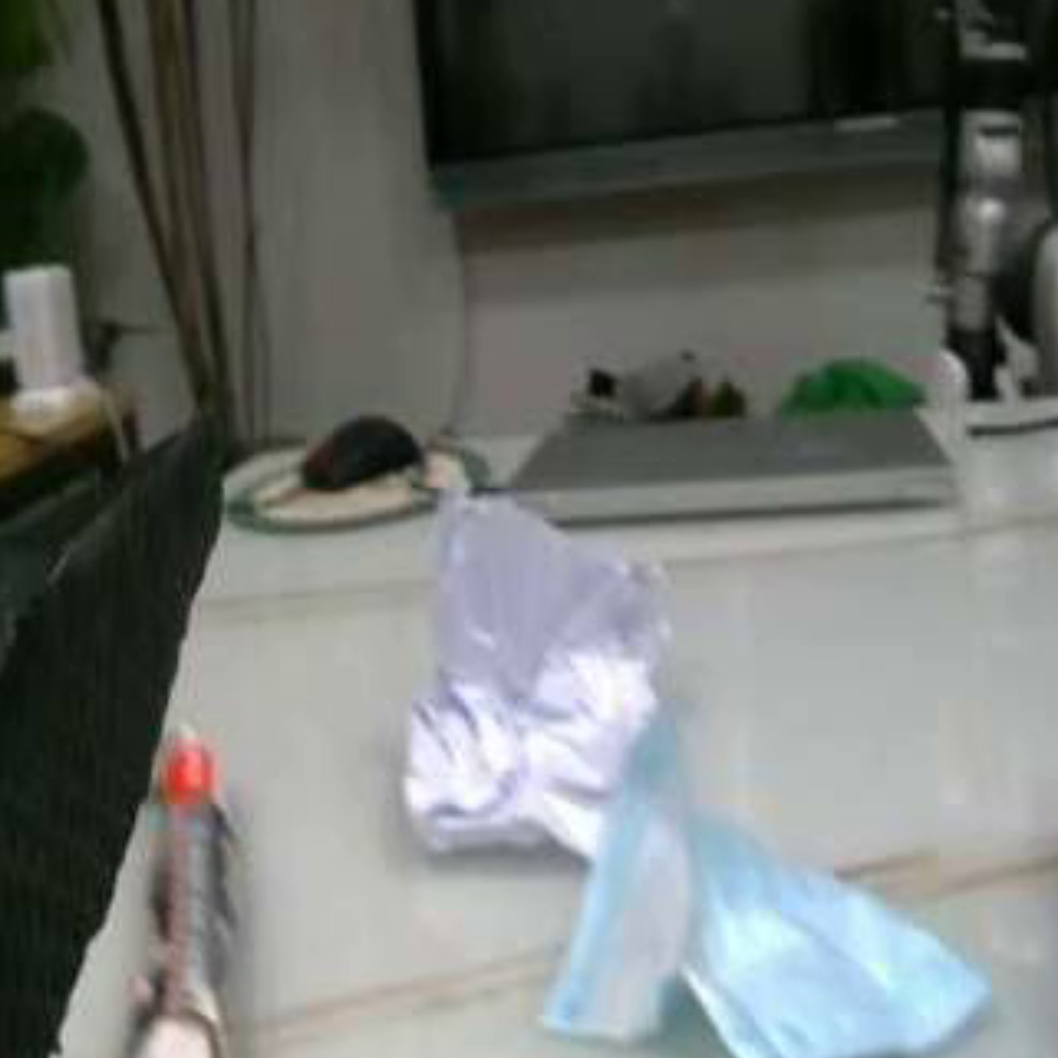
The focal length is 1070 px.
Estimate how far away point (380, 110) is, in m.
2.605
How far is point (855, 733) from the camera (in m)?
0.444
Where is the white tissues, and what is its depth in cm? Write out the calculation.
Position in the image: (538, 700)
Edges: (433, 670), (655, 703)
Size in the image = √((655 − 433)² + (703 − 670)²) = 224 px
True size ≈ 9.6 cm
Depth = focal length × true size ÷ size in the image = 1070 × 9.6 ÷ 224 = 45.9 cm
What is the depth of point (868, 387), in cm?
231.0
